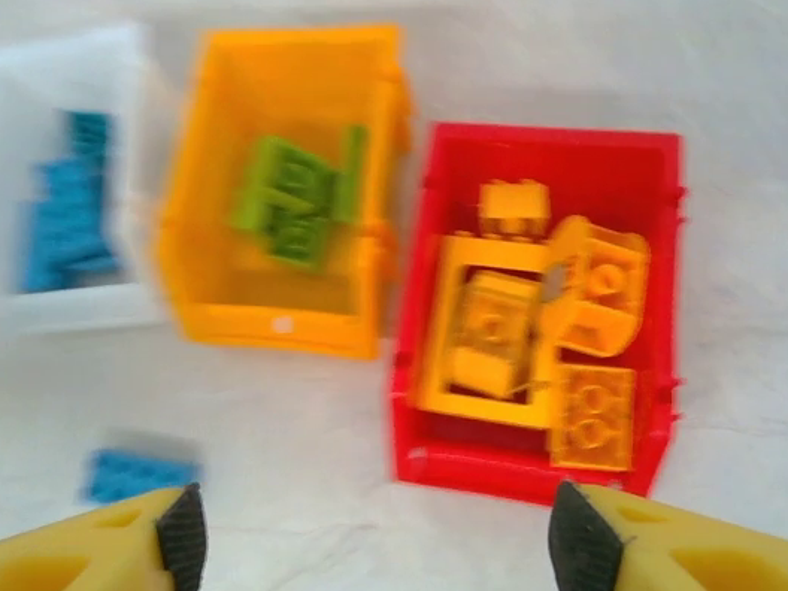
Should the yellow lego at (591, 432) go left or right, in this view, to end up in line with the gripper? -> Left
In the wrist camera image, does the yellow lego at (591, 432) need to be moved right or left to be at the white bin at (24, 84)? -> Left
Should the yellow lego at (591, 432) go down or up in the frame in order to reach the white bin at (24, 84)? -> Up
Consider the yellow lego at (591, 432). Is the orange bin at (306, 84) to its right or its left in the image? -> Left
